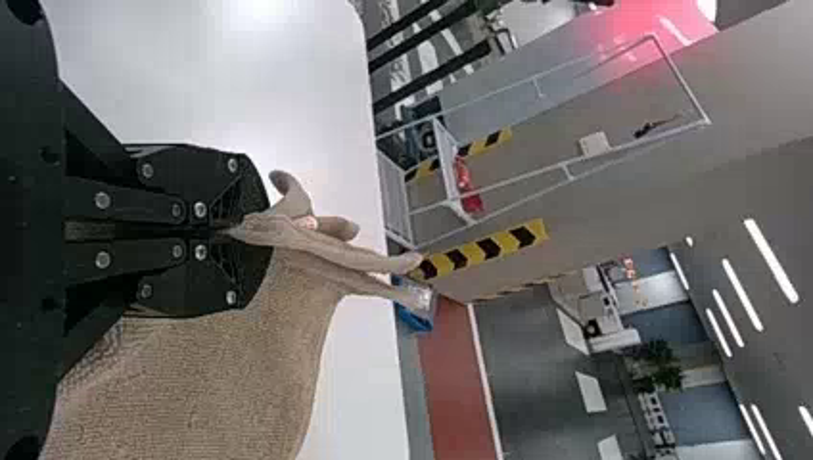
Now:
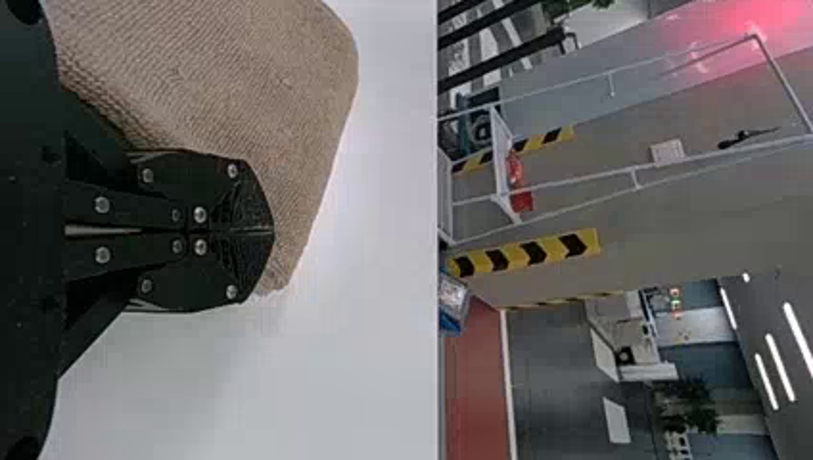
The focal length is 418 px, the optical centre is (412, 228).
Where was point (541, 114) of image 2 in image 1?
[481, 118]
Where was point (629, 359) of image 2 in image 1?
[596, 331]
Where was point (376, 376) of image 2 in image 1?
[354, 380]
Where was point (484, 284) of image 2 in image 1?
[447, 283]
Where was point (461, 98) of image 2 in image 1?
[405, 109]
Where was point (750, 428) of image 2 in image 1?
[711, 377]
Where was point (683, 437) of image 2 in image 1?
[654, 397]
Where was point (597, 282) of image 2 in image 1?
[550, 266]
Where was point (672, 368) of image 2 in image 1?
[635, 334]
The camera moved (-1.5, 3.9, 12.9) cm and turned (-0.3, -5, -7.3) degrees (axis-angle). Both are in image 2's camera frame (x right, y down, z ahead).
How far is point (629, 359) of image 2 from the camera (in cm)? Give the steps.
Match in image 1: (596, 331)
Lens distortion: small
Corrected for the turn = (596, 331) rotated by (0.3, 5, 7.3) degrees = (626, 359)
Disparity in x = 626 - 629 = -3 px, too small to triangulate
Estimated depth ~ 798.7 cm
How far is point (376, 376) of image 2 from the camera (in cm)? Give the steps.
Match in image 1: (354, 380)
Lens distortion: small
Corrected for the turn = (354, 380) rotated by (0.3, 5, 7.3) degrees = (372, 370)
Disparity in y = 370 - 376 = -6 px, too small to triangulate
Estimated depth ~ 30.1 cm
